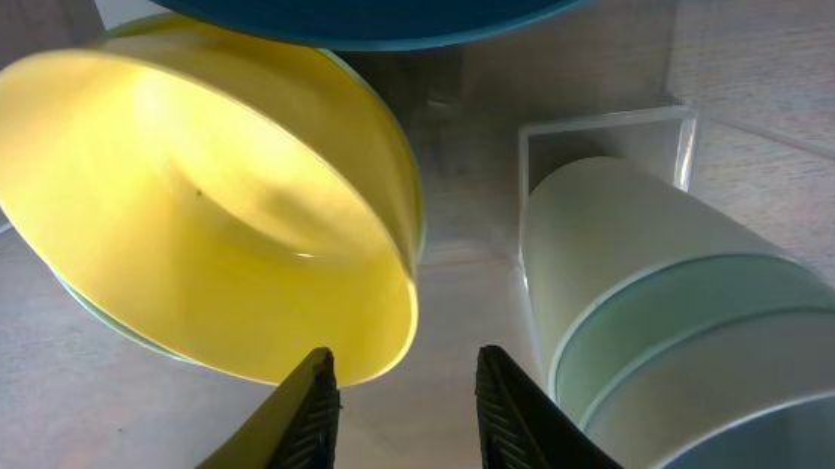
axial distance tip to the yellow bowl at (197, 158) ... 9.4 cm
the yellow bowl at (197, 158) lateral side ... left
